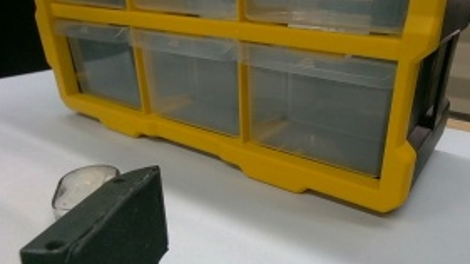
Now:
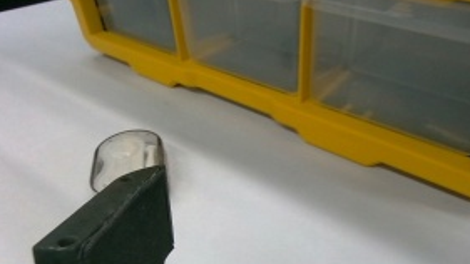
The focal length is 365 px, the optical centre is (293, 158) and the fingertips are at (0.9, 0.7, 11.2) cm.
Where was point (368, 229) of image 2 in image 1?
[292, 238]
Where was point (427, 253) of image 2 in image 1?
[338, 253]
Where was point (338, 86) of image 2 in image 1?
[277, 131]
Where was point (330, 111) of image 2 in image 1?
[267, 149]
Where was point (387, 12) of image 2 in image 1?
[297, 65]
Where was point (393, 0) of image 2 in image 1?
[302, 57]
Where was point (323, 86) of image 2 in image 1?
[263, 130]
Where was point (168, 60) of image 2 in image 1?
[133, 114]
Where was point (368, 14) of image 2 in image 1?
[285, 67]
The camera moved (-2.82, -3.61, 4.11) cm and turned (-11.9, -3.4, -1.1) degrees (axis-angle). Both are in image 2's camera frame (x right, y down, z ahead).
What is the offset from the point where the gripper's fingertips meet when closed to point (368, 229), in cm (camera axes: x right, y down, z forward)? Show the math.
Same point in image 1: (292, 238)
Lens distortion: small
With the camera's turn undone = (292, 238) rotated by (11.9, 3.4, 1.1) degrees = (313, 161)
Disparity in y = 161 - 229 = -68 px
Pixels from centre = 161 - 158 = 3 px
Depth = (focal length × move down - pixels from centre × move ahead) / disparity = (365 × (-3.61) - 3 × 4.11) / (-68) = (-1317.65 - 12.33) / (-68) = -1329.98 / (-68) = 19.6 cm
Right of the camera = (x - centre x) × depth / focal length = (368 - 293) × 19.6 / 365 = 4.0 cm
Down from the camera = (y - centre y) × depth / focal length = (229 - 158) × 19.6 / 365 = 3.8 cm
From the fingertips = (right, down, depth) - fingertips = (4.0, 3.8, 19.6) - (0.9, 0.7, 11.2) = (3.1, 3.1, 8.4) cm
Between the fingers? no
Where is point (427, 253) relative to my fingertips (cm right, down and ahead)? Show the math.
Same point in image 1: (338, 253)
Lens distortion: small
With the camera's turn undone = (338, 253) rotated by (11.9, 3.4, 1.1) degrees = (357, 177)
Disparity in y = 177 - 253 = -76 px
Pixels from centre = 177 - 158 = 19 px
Depth = (focal length × move down - pixels from centre × move ahead) / disparity = (365 × (-3.61) - 19 × 4.11) / (-76) = (-1317.65 - 78.09) / (-76) = -1395.74 / (-76) = 18.4 cm
Right of the camera = (x - centre x) × depth / focal length = (427 - 293) × 18.4 / 365 = 6.8 cm
Down from the camera = (y - centre y) × depth / focal length = (253 - 158) × 18.4 / 365 = 4.8 cm
From the fingertips = (right, down, depth) - fingertips = (6.8, 4.8, 18.4) - (0.9, 0.7, 11.2) = (5.9, 4.1, 7.2) cm
Between the fingers? no
